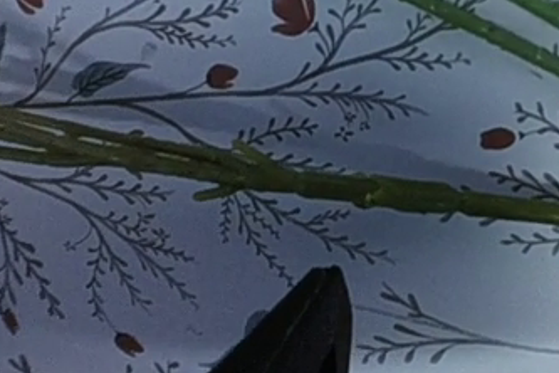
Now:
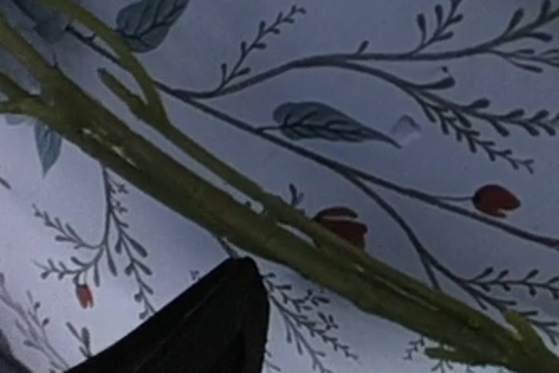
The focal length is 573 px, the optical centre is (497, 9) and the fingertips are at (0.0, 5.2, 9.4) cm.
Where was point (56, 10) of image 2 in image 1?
out of view
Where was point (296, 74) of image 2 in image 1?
[77, 51]
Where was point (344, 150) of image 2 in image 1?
[119, 87]
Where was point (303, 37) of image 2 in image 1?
[73, 25]
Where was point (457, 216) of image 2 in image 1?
[203, 100]
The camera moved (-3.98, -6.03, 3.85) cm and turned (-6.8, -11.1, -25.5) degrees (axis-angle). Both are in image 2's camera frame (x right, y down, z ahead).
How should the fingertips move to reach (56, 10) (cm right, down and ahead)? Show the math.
Match in image 1: out of view, so can't triangulate
Estimated depth ≈ 10.1 cm
Right of the camera ≈ -9.8 cm
Down from the camera ≈ 0.0 cm
Offset = (right, down, depth) - fingertips = (-9.8, 0.0, 10.1) - (0.0, 5.2, 9.4) = (-9.8, -5.2, 0.7) cm
Between the fingers? no
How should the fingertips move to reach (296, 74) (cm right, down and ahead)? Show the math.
Match in image 1: (77, 51)
Lens distortion: too large to triangulate
Estimated depth ≈ 10.3 cm
Right of the camera ≈ -3.8 cm
Down from the camera ≈ 1.2 cm
Offset = (right, down, depth) - fingertips = (-3.8, 1.2, 10.3) - (0.0, 5.2, 9.4) = (-3.8, -4.0, 0.9) cm
Between the fingers? no
